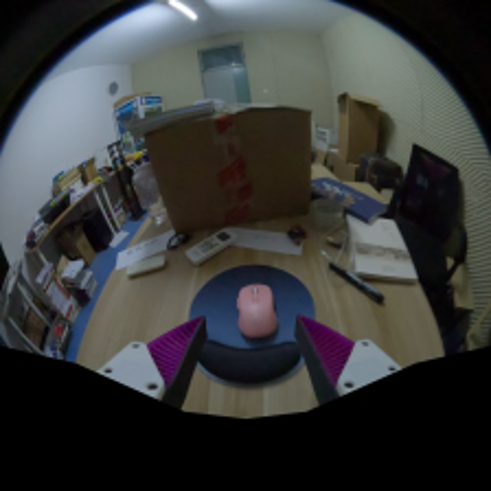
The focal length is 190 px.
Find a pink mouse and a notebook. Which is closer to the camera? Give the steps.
Pink mouse: at (257, 318), depth: about 27.6 cm
Notebook: at (380, 250), depth: about 37.9 cm
Compare the depths: 27.6 < 37.9
Answer: pink mouse
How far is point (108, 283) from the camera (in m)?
0.425
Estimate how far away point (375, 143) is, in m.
1.477
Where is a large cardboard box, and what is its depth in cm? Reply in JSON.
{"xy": [250, 165], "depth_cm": 44.8}
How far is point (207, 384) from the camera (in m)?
0.232
